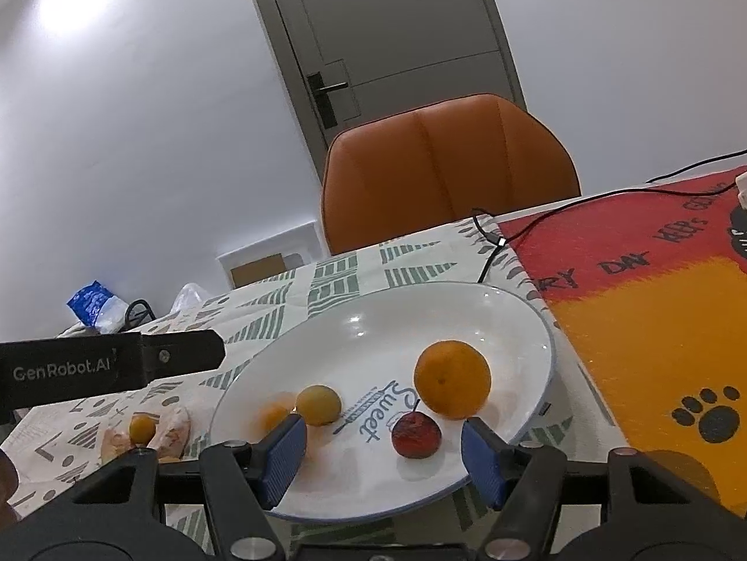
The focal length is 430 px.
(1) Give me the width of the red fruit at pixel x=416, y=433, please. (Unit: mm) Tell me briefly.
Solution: Close to 25 mm.
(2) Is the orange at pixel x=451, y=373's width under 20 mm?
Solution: No
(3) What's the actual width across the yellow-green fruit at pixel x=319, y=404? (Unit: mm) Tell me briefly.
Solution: About 28 mm.
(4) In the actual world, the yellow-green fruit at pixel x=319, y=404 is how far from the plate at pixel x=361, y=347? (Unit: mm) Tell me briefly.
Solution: Roughly 70 mm.
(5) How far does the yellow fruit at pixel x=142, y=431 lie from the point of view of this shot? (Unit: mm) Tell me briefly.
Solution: That's 316 mm.
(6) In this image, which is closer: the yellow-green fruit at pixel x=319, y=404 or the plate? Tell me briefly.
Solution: The closer one is the yellow-green fruit.
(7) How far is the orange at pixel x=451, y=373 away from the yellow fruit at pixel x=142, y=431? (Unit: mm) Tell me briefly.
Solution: Close to 264 mm.
